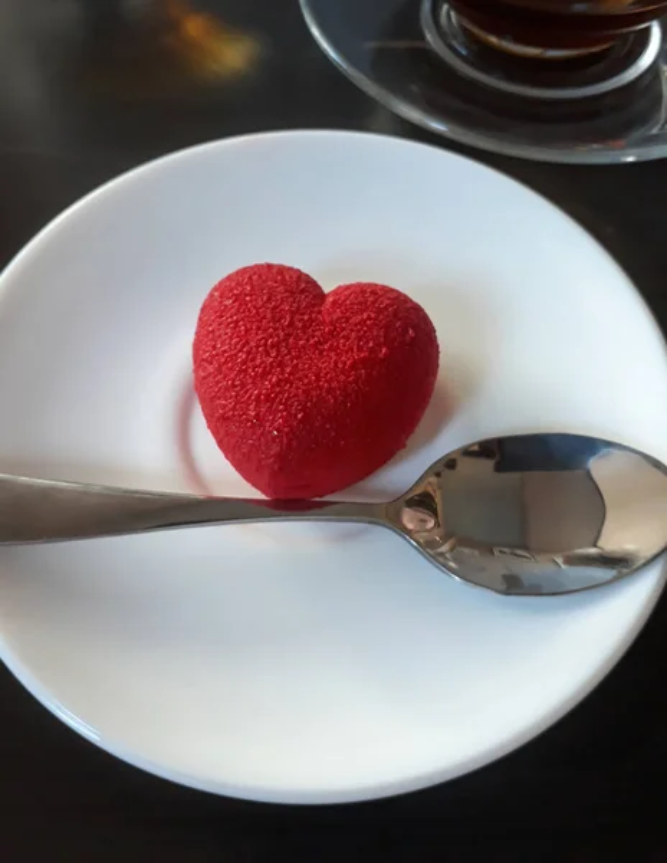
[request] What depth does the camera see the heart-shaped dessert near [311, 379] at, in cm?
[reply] 27.1 cm.
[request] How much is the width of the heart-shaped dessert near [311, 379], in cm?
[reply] 5.0 cm.
